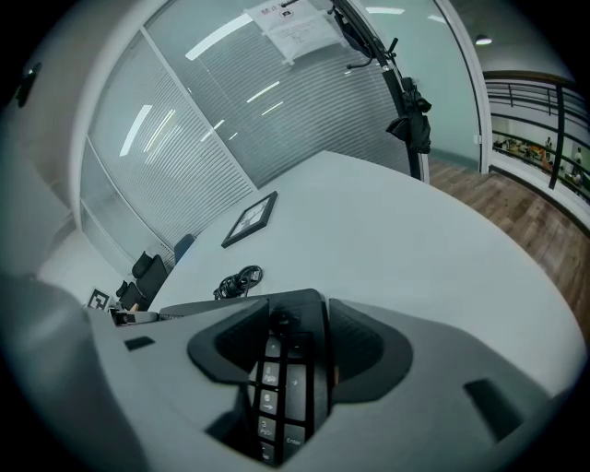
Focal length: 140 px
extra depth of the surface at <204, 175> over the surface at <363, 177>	19.5 inches
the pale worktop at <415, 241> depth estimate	3.9 inches
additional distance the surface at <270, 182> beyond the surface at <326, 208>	22.1 inches
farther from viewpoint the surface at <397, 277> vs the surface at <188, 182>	The surface at <188, 182>
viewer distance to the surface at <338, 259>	5.2 inches
